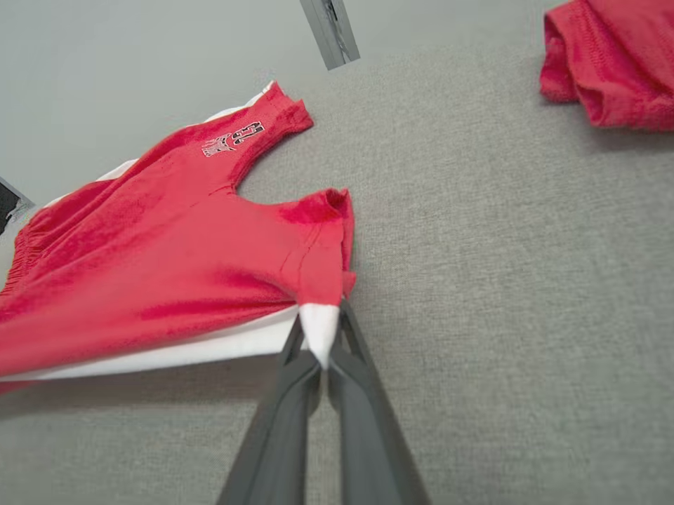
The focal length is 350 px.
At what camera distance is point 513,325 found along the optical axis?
13.5cm

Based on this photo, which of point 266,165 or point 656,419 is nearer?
point 656,419

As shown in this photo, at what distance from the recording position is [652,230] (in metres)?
0.140

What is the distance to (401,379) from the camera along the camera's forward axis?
0.446 feet

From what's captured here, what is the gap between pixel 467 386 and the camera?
0.417 feet

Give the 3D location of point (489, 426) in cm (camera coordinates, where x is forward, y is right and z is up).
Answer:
(11.8, 5.3, -6.0)

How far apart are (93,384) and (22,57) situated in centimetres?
87.3

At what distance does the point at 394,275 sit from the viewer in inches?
6.51

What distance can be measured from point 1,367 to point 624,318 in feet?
0.954

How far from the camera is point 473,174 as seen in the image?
0.190m

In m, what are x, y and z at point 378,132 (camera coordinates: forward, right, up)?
(0.249, 0.028, 0.083)

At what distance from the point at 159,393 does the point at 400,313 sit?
0.131 meters

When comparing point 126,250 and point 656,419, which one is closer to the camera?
point 656,419

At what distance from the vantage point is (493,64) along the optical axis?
263 mm

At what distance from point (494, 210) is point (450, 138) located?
0.067 meters

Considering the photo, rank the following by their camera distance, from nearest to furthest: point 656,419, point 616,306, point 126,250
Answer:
point 656,419 → point 616,306 → point 126,250

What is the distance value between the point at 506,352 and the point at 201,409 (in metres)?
0.136

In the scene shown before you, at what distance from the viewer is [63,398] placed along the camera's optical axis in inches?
7.68

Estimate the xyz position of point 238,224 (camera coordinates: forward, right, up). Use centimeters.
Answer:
(20.4, -5.8, 1.6)

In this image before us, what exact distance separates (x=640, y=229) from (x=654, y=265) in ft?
0.057

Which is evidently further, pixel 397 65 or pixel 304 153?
pixel 397 65

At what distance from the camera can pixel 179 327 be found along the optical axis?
6.09 inches

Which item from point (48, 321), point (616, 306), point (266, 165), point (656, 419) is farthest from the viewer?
point (266, 165)
